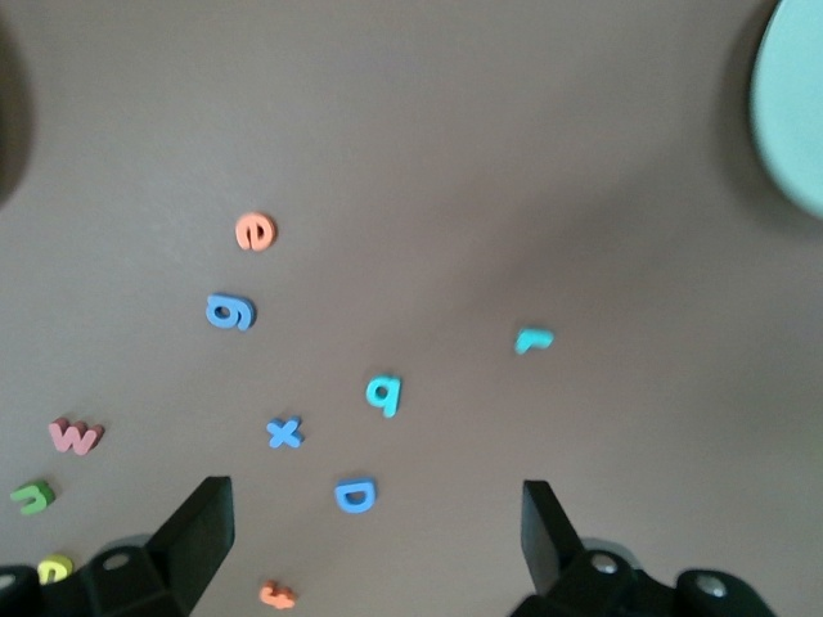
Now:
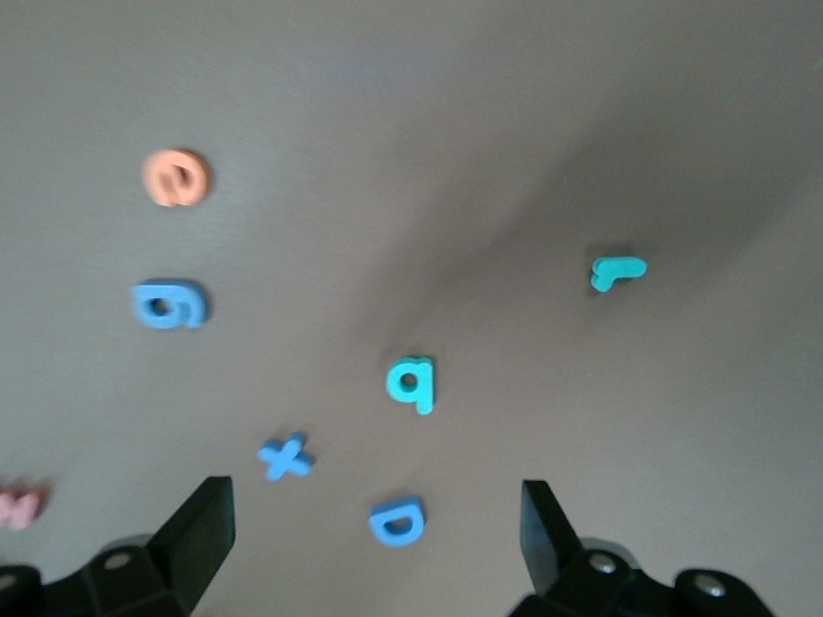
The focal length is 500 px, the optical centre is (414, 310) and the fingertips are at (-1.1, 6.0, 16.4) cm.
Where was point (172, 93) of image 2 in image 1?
[264, 178]
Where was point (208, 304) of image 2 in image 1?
[255, 315]
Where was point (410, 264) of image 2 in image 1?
[396, 312]
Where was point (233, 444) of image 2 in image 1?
[250, 416]
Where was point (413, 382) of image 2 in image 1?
[385, 393]
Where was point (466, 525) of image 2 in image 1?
[405, 504]
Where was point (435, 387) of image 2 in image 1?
[399, 399]
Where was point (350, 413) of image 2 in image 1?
[336, 407]
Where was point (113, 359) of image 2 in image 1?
[181, 342]
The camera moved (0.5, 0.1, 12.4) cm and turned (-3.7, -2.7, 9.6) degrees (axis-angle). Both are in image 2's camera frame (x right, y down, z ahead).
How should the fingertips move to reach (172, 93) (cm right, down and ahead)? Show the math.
In image 1: (264, 178)
Lens distortion: small
With the camera's turn undone = (264, 178) rotated by (3.7, 2.7, -9.6) degrees = (264, 170)
Disparity in x = 264 − 172 = 92 px
Pixels from centre = 264 − 414 = -150 px
Depth = (focal length × move right − pixels from centre × move ahead) ÷ disparity = (500 × 0.5 − (-150) × 12.4) ÷ 92 = (250 − (-1860)) ÷ 92 = 2110 ÷ 92 = 22.9 cm
Right of the camera ≈ -11.2 cm
Down from the camera ≈ -10.1 cm
Offset = (right, down, depth) − fingertips = (-11.2, -10.1, 22.9) − (-1.1, 6.0, 16.4) = (-10.1, -16.1, 6.5) cm
Between the fingers? no
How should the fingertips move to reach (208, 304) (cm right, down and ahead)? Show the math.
In image 1: (255, 315)
Lens distortion: small
With the camera's turn undone = (255, 315) rotated by (3.7, 2.7, -9.6) degrees = (281, 307)
Disparity in x = 281 − 208 = 73 px
Pixels from centre = 281 − 414 = -133 px
Depth = (focal length × move right − pixels from centre × move ahead) ÷ disparity = (500 × 0.5 − (-133) × 12.4) ÷ 73 = (250 − (-1649.2)) ÷ 73 = 1899.2 ÷ 73 = 26.0 cm
Right of the camera = (x − centre x) × depth ÷ focal length = (208 − 414) × 26.0 ÷ 500 = -10.7 cm
Down from the camera = (y − centre y) × depth ÷ focal length = (304 − 310) × 26.0 ÷ 500 = -0.3 cm
Offset = (right, down, depth) − fingertips = (-10.7, -0.3, 26.0) − (-1.1, 6.0, 16.4) = (-9.6, -6.3, 9.6) cm
Between the fingers? no
